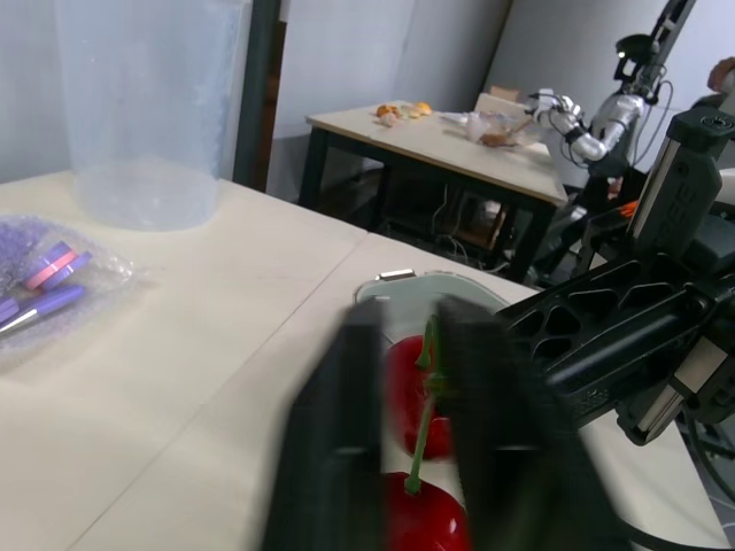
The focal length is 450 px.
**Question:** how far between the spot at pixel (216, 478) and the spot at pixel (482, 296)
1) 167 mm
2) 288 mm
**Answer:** 2)

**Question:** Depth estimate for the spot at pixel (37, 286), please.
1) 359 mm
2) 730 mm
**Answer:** 1)

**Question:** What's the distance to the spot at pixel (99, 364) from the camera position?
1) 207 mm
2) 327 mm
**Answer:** 2)

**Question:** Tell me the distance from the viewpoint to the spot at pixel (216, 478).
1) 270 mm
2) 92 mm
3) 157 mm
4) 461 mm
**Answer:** 1)

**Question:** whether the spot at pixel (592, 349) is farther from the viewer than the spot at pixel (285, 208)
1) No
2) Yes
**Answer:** 1)

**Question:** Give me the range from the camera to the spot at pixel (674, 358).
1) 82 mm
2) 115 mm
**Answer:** 2)

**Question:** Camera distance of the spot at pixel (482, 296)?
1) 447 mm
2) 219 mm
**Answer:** 1)

